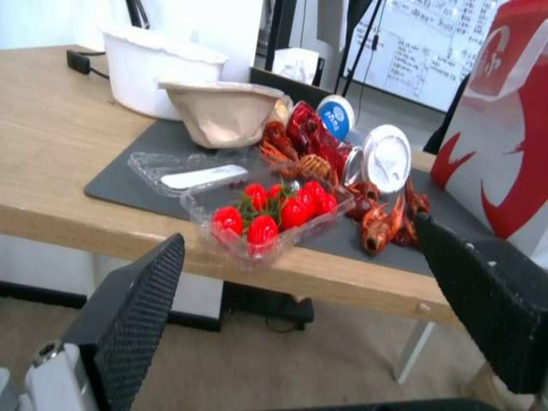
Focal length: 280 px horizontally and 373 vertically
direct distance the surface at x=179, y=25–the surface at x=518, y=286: 84.7 cm
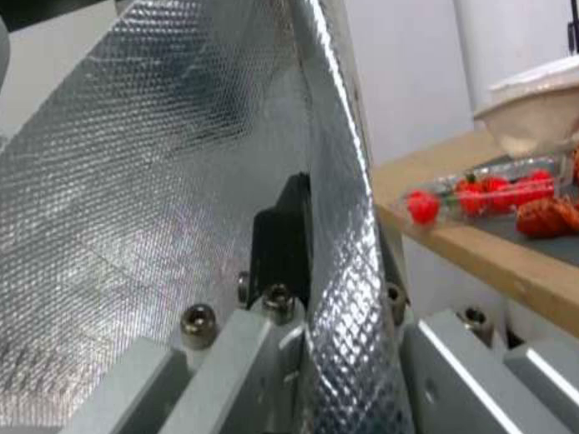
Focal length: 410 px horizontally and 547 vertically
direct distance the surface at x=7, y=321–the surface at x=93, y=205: 4.6 cm
